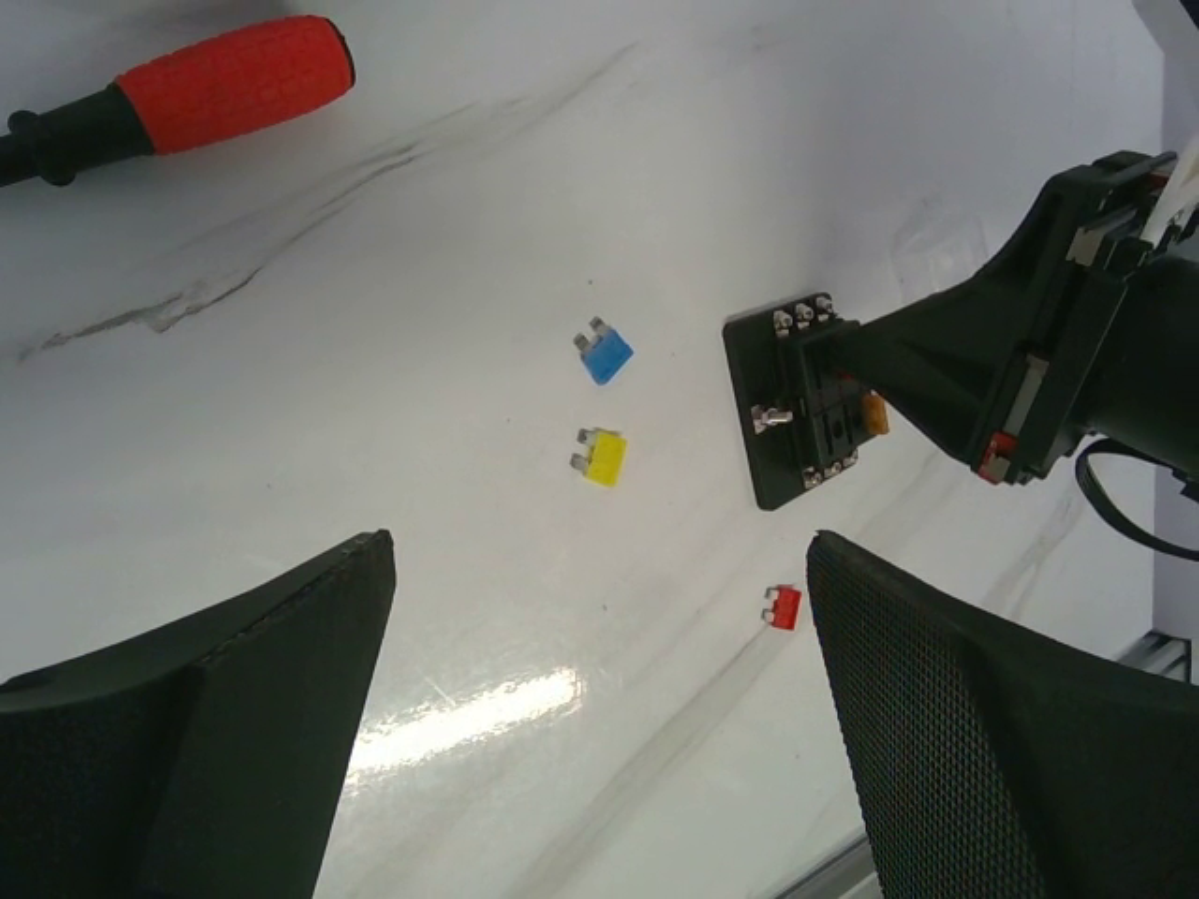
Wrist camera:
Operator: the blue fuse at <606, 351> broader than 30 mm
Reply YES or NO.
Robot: NO
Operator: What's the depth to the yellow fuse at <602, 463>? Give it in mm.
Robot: 273 mm
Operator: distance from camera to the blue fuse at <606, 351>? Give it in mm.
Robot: 272 mm
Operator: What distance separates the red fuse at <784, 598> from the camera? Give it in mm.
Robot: 339 mm
